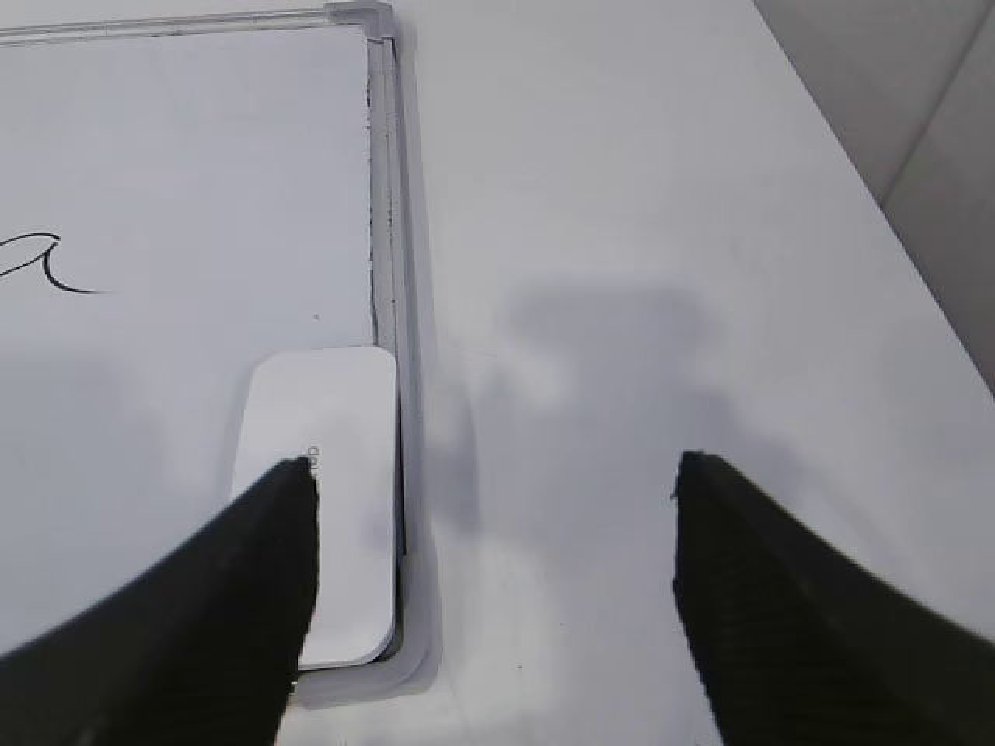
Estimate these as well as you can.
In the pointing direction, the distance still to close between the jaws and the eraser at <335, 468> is 0.148 metres.
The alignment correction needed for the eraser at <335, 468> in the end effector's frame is 0.058 metres to the left and 0.090 metres down.
